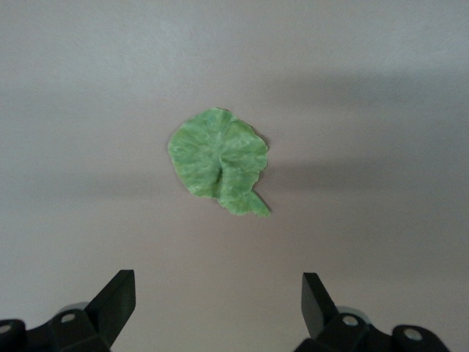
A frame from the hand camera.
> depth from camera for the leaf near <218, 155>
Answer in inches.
approx. 13.6in
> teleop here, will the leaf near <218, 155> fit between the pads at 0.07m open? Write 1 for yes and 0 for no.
0
